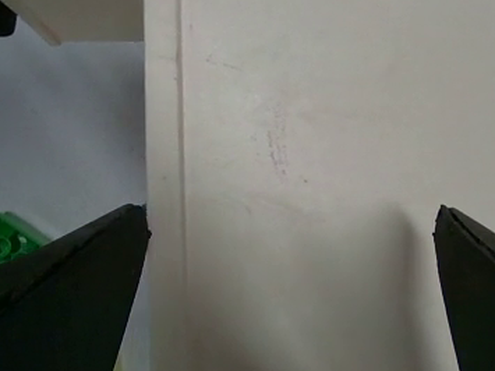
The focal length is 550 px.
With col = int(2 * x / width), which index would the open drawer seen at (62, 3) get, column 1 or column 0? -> Column 0
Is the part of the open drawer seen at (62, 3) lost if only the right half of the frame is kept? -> Yes
